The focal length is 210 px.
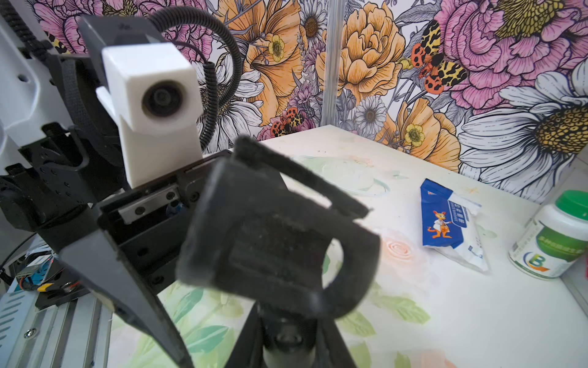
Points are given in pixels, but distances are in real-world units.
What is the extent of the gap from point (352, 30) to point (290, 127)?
1.151 ft

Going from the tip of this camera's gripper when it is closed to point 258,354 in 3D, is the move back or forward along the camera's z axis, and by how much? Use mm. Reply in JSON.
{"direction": "back", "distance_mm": 24}

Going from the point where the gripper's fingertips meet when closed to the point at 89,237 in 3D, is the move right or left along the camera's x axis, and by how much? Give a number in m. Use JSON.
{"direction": "left", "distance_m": 0.103}

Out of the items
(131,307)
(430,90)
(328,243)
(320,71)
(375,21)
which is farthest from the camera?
(320,71)

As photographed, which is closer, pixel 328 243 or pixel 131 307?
pixel 328 243

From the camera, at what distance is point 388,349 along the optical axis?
0.698ft

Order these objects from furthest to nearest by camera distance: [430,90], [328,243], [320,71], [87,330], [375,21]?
1. [320,71]
2. [375,21]
3. [430,90]
4. [87,330]
5. [328,243]

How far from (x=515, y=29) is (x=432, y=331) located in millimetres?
539

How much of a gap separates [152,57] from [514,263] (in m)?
0.456

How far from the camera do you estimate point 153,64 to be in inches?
3.44

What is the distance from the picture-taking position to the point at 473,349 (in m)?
0.212

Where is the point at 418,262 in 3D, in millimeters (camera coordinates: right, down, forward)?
(186, 94, 296)

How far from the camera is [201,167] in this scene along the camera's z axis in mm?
152

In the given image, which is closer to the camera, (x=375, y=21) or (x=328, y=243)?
(x=328, y=243)

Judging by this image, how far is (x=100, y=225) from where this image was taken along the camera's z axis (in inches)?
4.70

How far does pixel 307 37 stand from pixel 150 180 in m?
0.734

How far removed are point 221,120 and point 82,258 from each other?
0.618m

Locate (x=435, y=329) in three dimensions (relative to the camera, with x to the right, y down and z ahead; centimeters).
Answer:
(16.3, 14.1, 22.7)

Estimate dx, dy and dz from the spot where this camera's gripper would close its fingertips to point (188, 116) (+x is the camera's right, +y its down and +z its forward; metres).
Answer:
(-0.053, -0.088, 0.012)

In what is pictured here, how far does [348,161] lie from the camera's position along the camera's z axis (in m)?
0.543

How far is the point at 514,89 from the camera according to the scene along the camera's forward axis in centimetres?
41.6

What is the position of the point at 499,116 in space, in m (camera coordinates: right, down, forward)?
(0.455, -0.155, 0.445)

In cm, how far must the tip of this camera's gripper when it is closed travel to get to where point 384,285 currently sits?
22.3

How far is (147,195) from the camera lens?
13.9cm

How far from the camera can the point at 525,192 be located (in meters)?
0.444

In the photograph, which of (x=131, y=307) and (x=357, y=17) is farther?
(x=357, y=17)

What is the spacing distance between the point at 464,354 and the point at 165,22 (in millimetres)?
348
